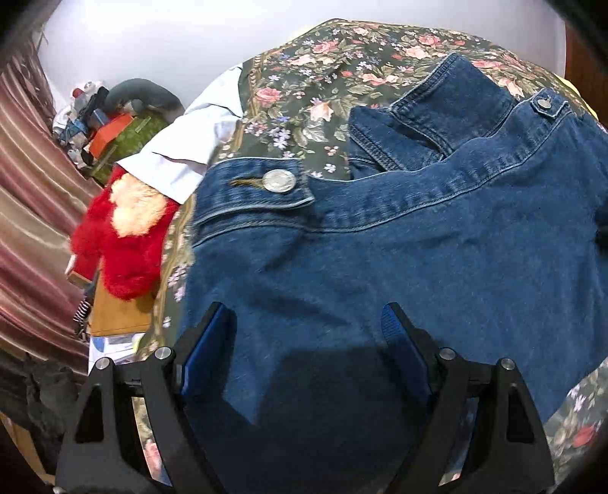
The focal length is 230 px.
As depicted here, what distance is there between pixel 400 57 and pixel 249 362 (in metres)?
0.564

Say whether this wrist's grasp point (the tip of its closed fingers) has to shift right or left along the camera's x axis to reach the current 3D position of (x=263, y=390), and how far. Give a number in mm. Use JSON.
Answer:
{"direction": "left", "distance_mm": 19}

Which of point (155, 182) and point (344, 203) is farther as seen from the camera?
point (155, 182)

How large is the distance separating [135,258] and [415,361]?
348mm

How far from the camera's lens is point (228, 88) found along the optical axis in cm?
44.2

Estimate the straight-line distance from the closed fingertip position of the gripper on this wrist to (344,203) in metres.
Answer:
0.069

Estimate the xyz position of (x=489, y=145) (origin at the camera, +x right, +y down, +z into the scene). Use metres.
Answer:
(0.165, -0.088, 0.144)

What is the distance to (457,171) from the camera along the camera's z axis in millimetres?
153

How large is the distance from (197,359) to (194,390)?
1.2cm

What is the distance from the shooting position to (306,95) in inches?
12.58

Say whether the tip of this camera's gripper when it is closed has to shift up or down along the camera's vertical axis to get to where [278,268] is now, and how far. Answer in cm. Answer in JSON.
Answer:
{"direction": "up", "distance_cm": 2.3}

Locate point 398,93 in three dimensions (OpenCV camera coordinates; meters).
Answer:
(0.111, -0.179, 0.218)

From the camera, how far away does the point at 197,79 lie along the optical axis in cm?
102.7

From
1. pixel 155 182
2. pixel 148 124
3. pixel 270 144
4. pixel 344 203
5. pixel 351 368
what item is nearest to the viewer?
pixel 351 368

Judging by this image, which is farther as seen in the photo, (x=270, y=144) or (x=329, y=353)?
(x=270, y=144)

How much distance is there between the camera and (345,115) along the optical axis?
0.243 m

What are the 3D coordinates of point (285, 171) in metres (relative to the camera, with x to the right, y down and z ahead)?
(-0.010, -0.040, 0.123)

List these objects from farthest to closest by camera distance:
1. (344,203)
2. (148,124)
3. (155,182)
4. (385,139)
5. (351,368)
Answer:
1. (148,124)
2. (155,182)
3. (385,139)
4. (344,203)
5. (351,368)

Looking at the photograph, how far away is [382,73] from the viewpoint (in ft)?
1.090

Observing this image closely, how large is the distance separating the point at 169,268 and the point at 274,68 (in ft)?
1.450

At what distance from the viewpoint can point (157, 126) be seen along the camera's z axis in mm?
1091

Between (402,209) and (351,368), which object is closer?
(351,368)

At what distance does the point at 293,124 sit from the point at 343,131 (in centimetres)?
5.9

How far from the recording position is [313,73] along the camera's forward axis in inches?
13.70

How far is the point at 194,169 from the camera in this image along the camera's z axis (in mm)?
346

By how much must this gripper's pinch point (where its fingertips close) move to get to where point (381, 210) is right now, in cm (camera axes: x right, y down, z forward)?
(5.1, -5.7, 1.7)

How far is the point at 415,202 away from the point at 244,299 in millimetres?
127
